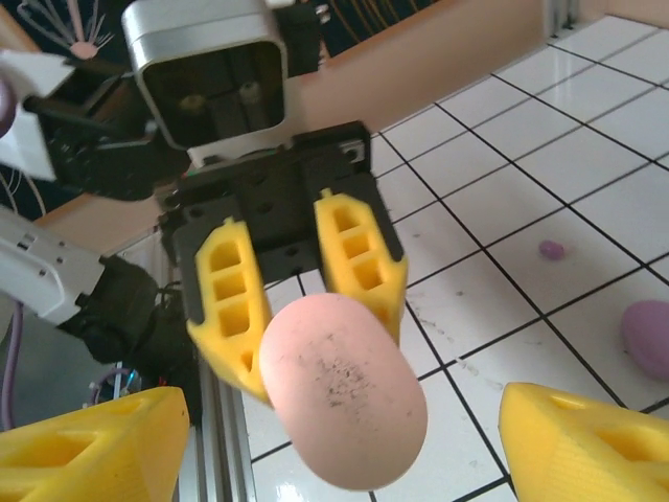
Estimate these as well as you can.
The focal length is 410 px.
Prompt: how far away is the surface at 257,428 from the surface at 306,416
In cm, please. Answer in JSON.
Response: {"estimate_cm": 32.3}

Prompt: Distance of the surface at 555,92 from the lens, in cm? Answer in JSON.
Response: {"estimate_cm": 56.6}

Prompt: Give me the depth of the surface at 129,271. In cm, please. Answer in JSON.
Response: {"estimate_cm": 42.0}

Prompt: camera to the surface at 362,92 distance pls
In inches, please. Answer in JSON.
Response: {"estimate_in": 27.2}

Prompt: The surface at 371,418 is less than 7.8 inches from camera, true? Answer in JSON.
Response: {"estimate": true}

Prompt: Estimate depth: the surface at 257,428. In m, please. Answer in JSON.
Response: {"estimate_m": 0.402}

